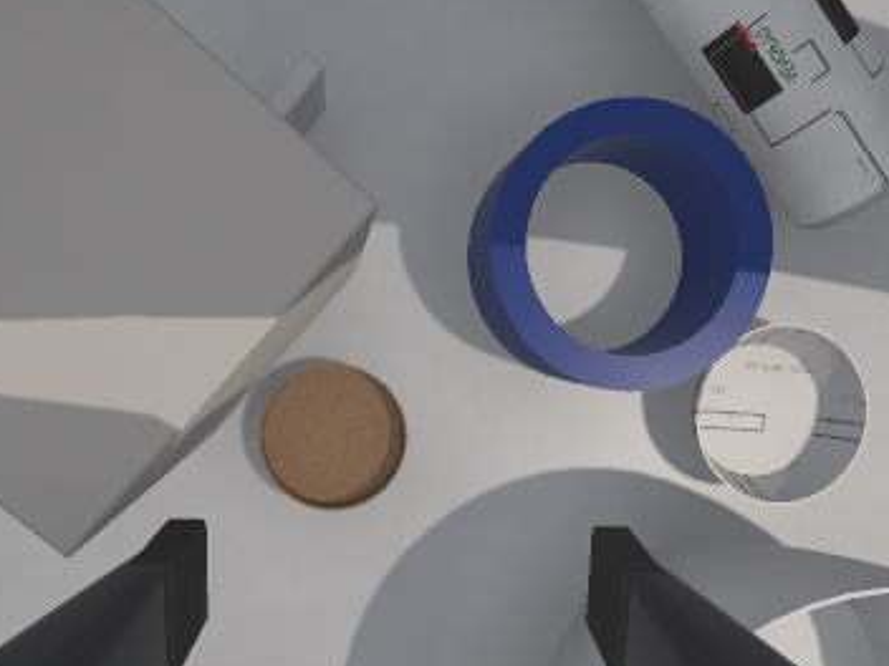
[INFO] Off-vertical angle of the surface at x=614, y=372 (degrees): 90
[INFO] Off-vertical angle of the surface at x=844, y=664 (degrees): 90
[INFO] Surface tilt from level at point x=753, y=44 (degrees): 40
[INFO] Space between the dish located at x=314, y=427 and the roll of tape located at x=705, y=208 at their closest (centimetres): 4.6
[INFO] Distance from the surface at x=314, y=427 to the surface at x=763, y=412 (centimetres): 18.3
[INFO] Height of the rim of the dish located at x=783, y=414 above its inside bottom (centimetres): 2.1
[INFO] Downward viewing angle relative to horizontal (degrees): 82
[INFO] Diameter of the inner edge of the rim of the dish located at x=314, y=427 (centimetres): 5.4
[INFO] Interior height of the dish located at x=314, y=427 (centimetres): 0.9
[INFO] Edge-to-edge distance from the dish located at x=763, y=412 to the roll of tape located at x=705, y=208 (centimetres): 0.7
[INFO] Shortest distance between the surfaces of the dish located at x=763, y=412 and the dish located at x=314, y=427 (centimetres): 11.0
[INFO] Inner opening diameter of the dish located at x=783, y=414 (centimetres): 6.8
